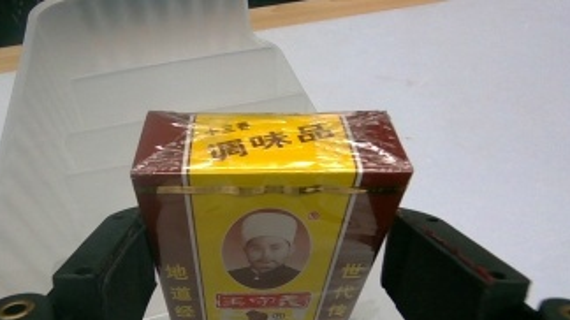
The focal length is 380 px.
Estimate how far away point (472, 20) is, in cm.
37.0
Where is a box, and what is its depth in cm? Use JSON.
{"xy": [270, 189], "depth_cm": 7.6}
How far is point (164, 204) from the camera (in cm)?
7.9
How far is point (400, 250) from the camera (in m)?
0.088
